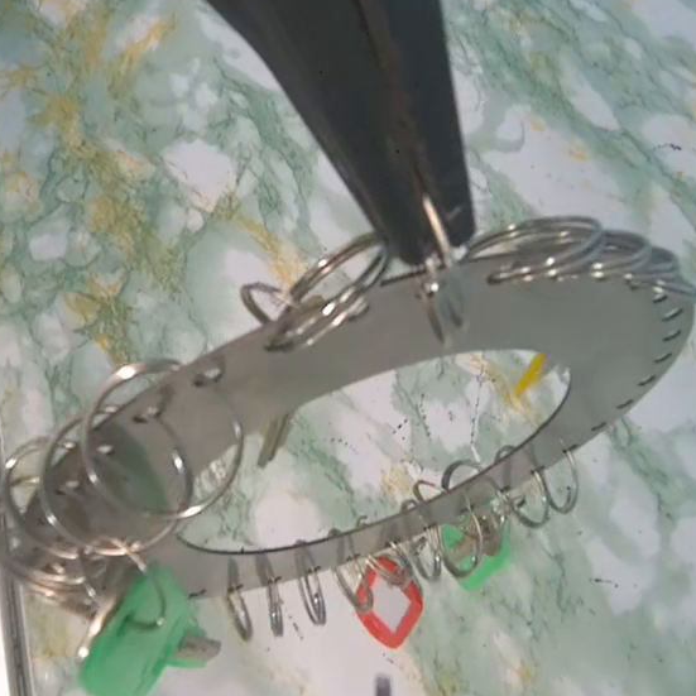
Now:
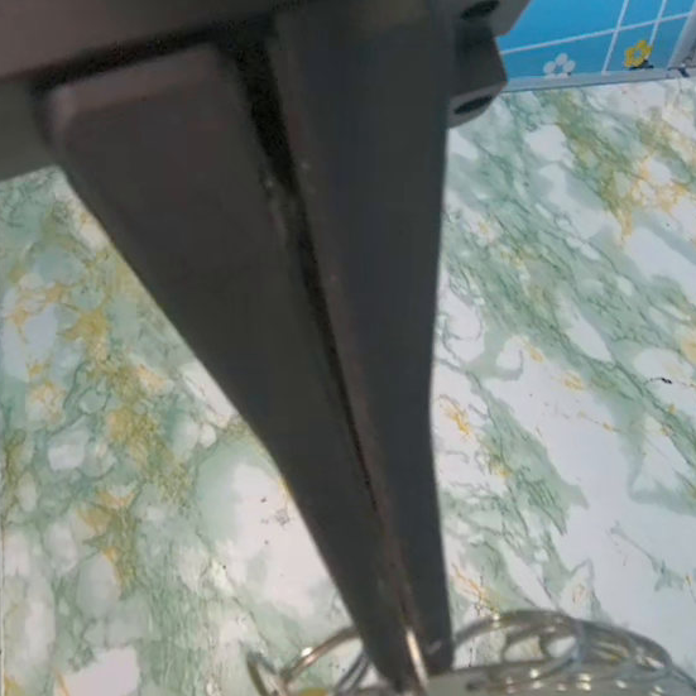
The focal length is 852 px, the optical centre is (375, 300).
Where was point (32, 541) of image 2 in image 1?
[20, 331]
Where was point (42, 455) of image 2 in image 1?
[22, 246]
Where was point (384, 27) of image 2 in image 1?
moved
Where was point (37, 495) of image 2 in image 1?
[21, 287]
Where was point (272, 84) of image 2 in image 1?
moved
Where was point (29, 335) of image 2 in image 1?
out of view
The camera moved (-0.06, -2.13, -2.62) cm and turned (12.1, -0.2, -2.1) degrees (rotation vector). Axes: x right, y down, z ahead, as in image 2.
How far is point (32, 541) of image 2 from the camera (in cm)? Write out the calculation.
In image 1: (20, 331)
Lens distortion: small, but non-square pixels can throw off triangulation
Estimated depth ≈ 48.1 cm
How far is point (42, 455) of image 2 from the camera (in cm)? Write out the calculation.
In image 1: (22, 246)
Lens distortion: small, but non-square pixels can throw off triangulation
Estimated depth ≈ 51.4 cm
